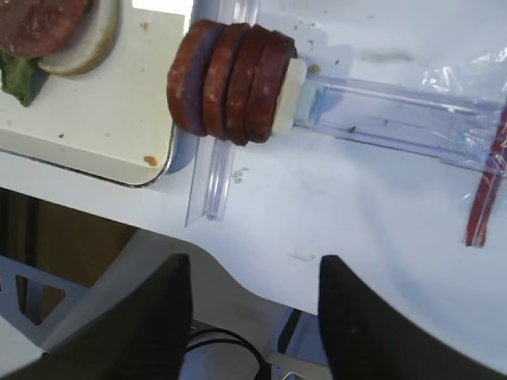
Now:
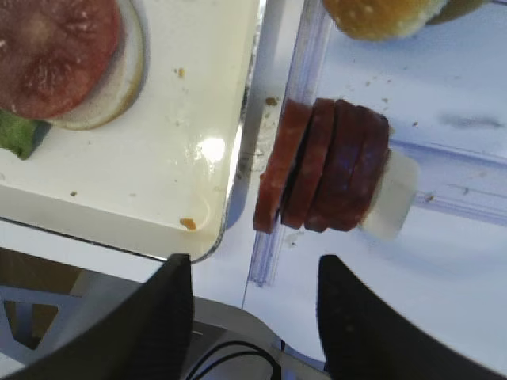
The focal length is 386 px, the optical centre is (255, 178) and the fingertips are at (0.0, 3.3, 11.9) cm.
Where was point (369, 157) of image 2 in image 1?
[269, 61]
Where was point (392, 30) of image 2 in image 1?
out of view
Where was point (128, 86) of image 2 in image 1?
[101, 34]
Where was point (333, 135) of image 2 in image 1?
[240, 45]
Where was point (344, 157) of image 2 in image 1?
[247, 60]
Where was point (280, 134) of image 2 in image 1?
[189, 34]
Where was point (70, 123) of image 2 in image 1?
[57, 68]
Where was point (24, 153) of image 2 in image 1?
[26, 99]
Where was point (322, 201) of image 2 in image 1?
[230, 100]
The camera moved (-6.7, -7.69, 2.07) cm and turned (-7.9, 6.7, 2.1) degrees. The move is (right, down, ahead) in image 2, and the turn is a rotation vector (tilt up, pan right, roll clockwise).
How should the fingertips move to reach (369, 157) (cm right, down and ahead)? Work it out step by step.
Same point in image 1: (269, 61)
Lens distortion: small
Corrected for the turn = (269, 61) rotated by (7.9, -6.7, -2.1) degrees = (218, 0)
Parallax in y = 0 - 157 = -157 px
Pixels from centre = 0 - 178 = -178 px
Depth = (focal length * move down - pixels from centre * move ahead) / parallax = (386 * (-7.69) - (-178) * 2.07) / (-157) = (-2968.34 - (-368.46)) / (-157) = -2599.88 / (-157) = 16.6 cm
Right of the camera = (x - centre x) * depth / focal length = (369 - 255) * 16.6 / 386 = 4.9 cm
Down from the camera = (y - centre y) * depth / focal length = (157 - 178) * 16.6 / 386 = -0.9 cm
Offset = (right, down, depth) - fingertips = (4.9, -0.9, 16.6) - (0.0, 3.3, 11.9) = (4.9, -4.2, 4.7) cm
Would the fingertips close on that exact spot? no
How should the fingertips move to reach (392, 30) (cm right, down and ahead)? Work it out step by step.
Same point in image 1: out of view, so can't triangulate
Depth ≈ 12.5 cm
Right of the camera = (x - centre x) * depth / focal length = (392 - 255) * 12.5 / 386 = 4.4 cm
Down from the camera = (y - centre y) * depth / focal length = (30 - 178) * 12.5 / 386 = -4.8 cm
Offset = (right, down, depth) - fingertips = (4.4, -4.8, 12.5) - (0.0, 3.3, 11.9) = (4.4, -8.1, 0.6) cm
Would the fingertips close on that exact spot? no
